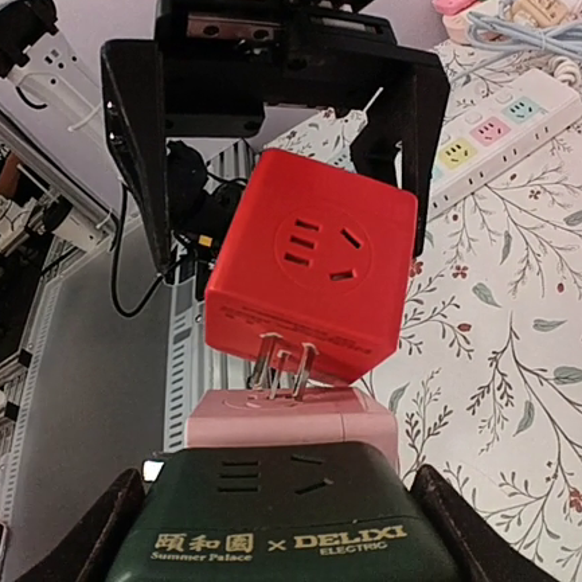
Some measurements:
Would 'it's to the left of the white power strip' be a correct hint for locating the dark green cube located at (286,528) in this photo? Yes.
After a pan to centre the white power strip that stops halfway, on which side of centre does the white power strip remain, right or left? Right.
Turn the image upside down: which of the white power strip or the dark green cube located at (286,528) would now appear lower? The white power strip.
If the pink cube located at (293,421) and the white power strip were slid sideways until both sat on one line of sight from the camera, which would be hidden behind the other, the white power strip or the pink cube located at (293,421)? The white power strip.
